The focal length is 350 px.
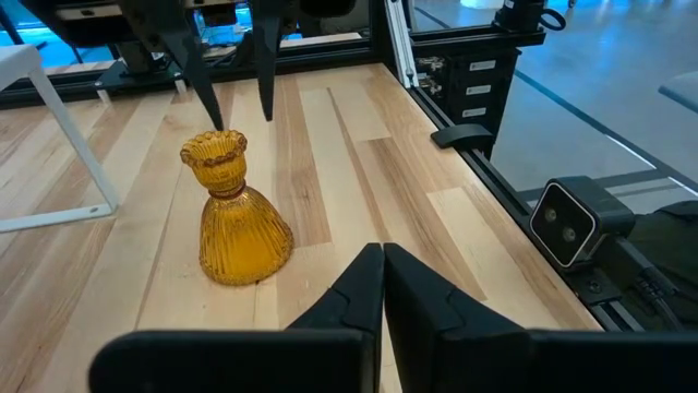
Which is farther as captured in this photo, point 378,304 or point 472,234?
point 472,234

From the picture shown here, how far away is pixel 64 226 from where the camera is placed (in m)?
0.327

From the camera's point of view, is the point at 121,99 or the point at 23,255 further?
the point at 121,99

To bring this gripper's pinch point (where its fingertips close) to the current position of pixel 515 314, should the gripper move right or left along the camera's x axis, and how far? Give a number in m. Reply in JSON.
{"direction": "right", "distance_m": 0.098}

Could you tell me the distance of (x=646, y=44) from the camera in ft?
11.345

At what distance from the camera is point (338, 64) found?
61.8 cm

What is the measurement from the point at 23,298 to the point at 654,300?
0.425 meters

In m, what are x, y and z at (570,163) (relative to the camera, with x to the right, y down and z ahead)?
(1.243, -0.210, 1.982)

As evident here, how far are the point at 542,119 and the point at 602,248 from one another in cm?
252.6

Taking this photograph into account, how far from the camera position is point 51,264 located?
11.37 inches

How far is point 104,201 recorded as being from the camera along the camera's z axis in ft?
1.157

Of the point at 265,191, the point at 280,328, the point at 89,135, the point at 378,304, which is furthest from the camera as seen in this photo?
the point at 89,135

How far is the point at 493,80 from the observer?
26.75 inches

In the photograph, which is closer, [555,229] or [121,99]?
[555,229]

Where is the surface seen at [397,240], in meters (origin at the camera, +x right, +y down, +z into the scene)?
(0.038, 0.033, 0.291)

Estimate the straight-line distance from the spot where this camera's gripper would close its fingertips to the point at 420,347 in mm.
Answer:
42

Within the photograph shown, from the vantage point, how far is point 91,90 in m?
0.561

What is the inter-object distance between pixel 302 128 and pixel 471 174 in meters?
0.217

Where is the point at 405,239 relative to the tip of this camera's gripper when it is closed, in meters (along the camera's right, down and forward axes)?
(0.034, 0.013, 0.182)

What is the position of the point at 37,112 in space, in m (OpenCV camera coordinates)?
(-0.484, -0.135, 0.539)

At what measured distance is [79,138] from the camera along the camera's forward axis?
291mm

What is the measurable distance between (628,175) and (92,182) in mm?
2307

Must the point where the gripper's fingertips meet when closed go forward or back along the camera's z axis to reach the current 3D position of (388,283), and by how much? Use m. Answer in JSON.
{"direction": "back", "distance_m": 0.020}

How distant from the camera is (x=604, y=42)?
359.3 centimetres

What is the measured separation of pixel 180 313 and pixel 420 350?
0.227 meters

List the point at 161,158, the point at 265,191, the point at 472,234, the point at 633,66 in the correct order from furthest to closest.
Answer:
the point at 633,66 → the point at 161,158 → the point at 265,191 → the point at 472,234

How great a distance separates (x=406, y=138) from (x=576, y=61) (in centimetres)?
362.6
